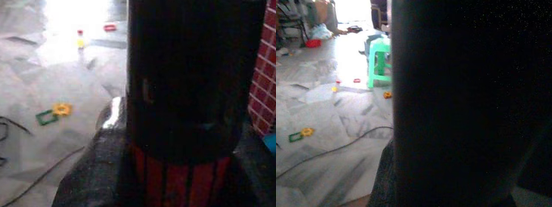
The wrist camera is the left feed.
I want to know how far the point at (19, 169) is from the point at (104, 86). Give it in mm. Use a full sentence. The estimated distance from the point at (104, 86) to the point at (19, 169) is 523 millimeters.
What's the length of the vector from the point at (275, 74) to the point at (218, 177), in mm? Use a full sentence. Measured point to point, the point at (275, 74) and the point at (218, 177) are 953 millimeters apart.
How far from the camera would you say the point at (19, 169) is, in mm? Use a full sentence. From where the picture was taken, the point at (19, 169) is about 1033 millimeters away.
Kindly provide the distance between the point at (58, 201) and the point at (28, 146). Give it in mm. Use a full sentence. The point at (58, 201) and the point at (28, 146) are 1119 millimeters apart.
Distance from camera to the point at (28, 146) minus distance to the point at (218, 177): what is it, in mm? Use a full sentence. Subtracting the depth of the point at (218, 177) from that of the point at (28, 146) gives 1045 millimeters.
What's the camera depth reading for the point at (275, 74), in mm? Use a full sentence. The point at (275, 74) appears at a camera distance of 923 millimeters.
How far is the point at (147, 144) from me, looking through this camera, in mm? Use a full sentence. Looking through the camera, the point at (147, 144) is about 61 millimeters away.
